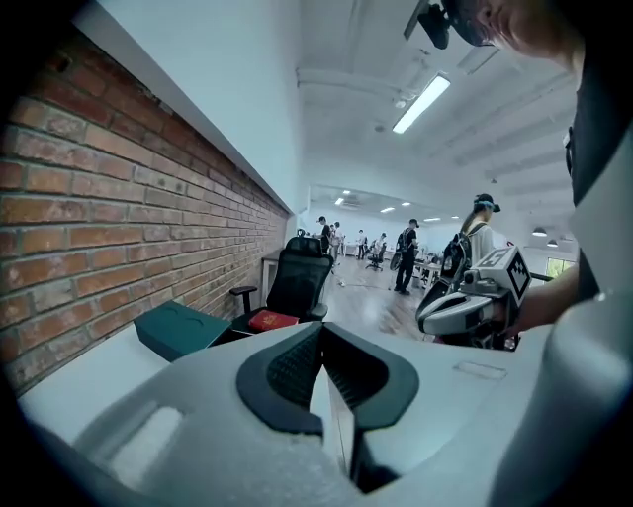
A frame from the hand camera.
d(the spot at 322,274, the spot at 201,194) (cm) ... 102.6
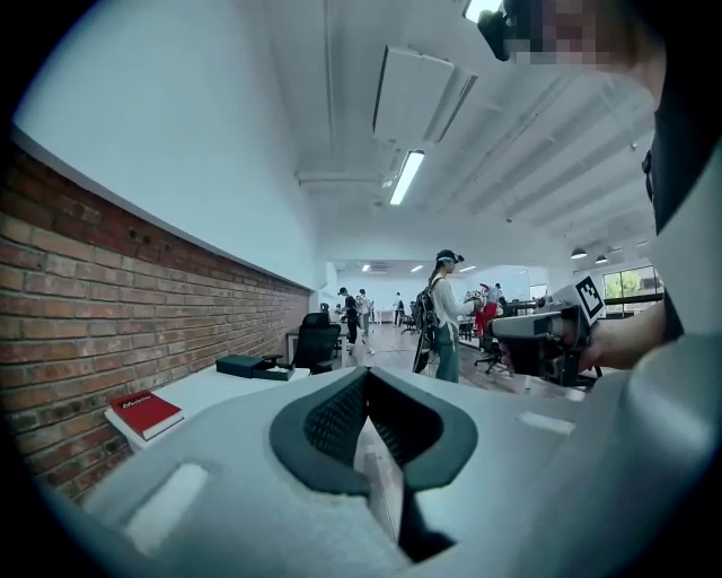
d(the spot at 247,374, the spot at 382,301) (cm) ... 438.2
